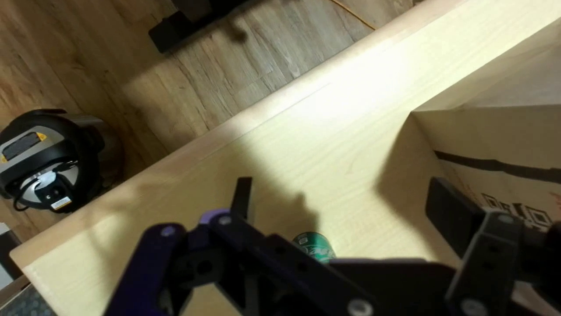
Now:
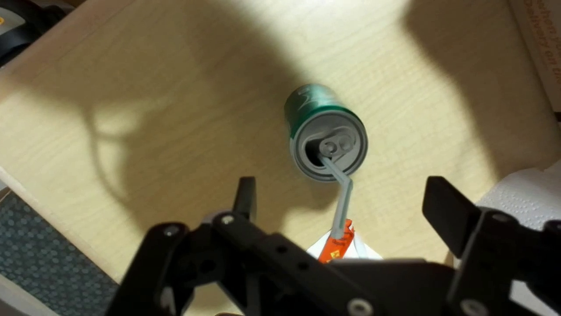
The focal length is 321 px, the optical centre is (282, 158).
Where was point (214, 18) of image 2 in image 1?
hidden
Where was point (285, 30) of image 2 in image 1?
[290, 192]
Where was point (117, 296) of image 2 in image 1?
on the gripper
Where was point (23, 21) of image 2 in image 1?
[63, 139]
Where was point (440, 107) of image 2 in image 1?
[409, 249]
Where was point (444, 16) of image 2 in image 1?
[405, 185]
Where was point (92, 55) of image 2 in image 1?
[145, 208]
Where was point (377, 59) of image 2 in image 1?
[358, 214]
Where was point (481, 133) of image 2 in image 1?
hidden
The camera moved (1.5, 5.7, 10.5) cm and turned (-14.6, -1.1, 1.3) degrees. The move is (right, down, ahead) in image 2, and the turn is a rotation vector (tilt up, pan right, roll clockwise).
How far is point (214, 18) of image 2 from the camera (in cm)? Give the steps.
In image 1: hidden, so can't triangulate
Depth by eye ≈ 28.9 cm
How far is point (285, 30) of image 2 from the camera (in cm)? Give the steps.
In image 1: (290, 192)
Lens distortion: small
With the camera's turn undone = (290, 192) rotated by (14.6, 1.1, -1.3) degrees = (296, 109)
Disparity in y = 109 − 30 = 79 px
Pixels from centre = 109 − 158 = -49 px
Depth = (focal length × move down − pixels from centre × move ahead) ÷ disparity = (321 × 5.7 − (-49) × 10.5) ÷ 79 = (1829.7 − (-514.5)) ÷ 79 = 2344.2 ÷ 79 = 29.7 cm
